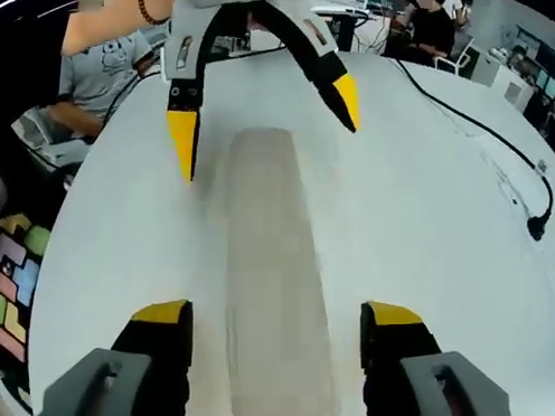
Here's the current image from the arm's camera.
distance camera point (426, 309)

Around 14.2 centimetres

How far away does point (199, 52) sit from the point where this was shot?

Around 12.6 centimetres

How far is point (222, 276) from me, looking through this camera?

Around 16.1 centimetres

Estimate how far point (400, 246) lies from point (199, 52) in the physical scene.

Around 21.0 centimetres

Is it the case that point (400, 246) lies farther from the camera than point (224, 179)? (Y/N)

N

